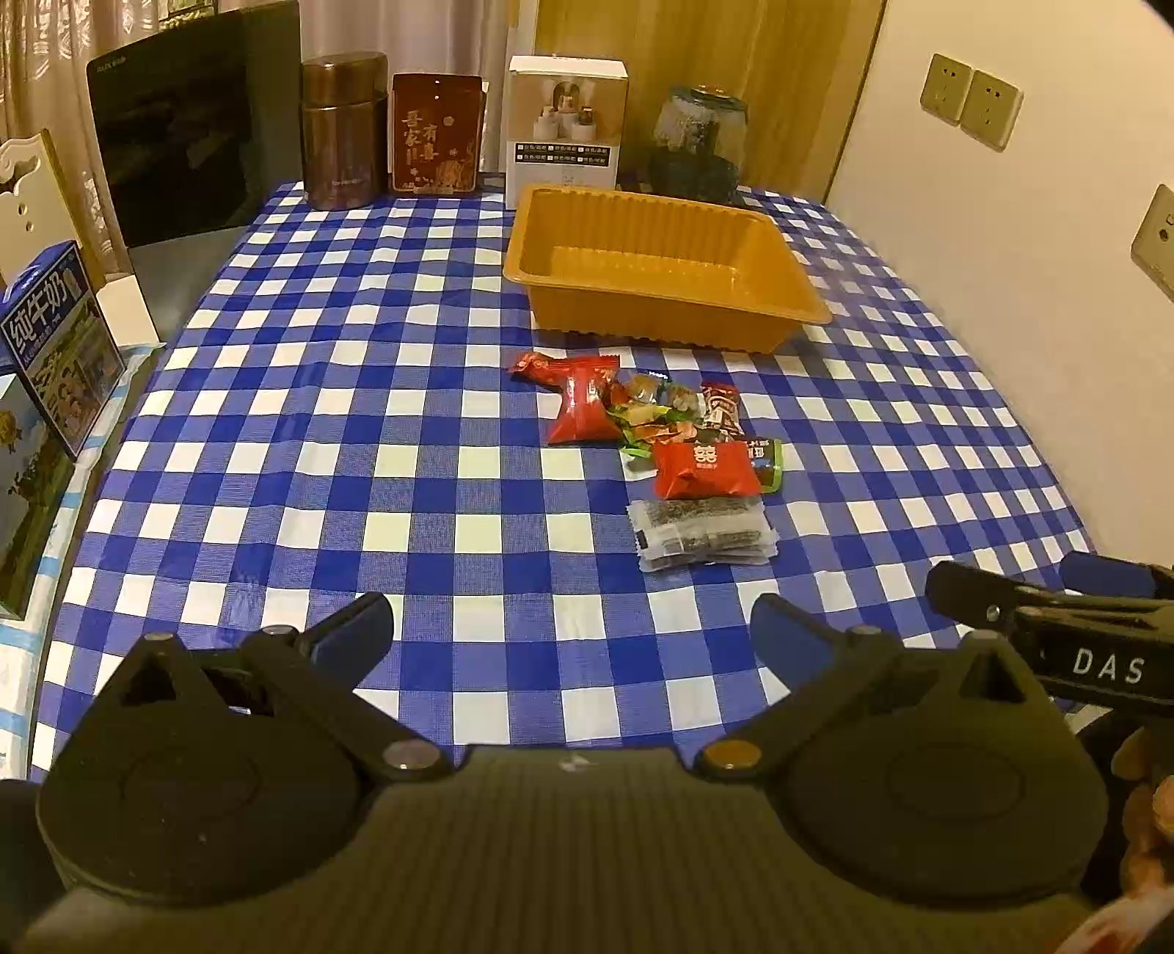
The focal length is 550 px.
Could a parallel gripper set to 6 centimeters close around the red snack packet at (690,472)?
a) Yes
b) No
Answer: a)
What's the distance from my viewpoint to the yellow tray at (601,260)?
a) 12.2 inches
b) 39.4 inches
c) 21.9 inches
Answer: c)
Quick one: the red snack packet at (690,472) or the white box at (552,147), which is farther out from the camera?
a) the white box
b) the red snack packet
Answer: a)
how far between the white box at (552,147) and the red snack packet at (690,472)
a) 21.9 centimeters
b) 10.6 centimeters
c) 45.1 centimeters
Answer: c)
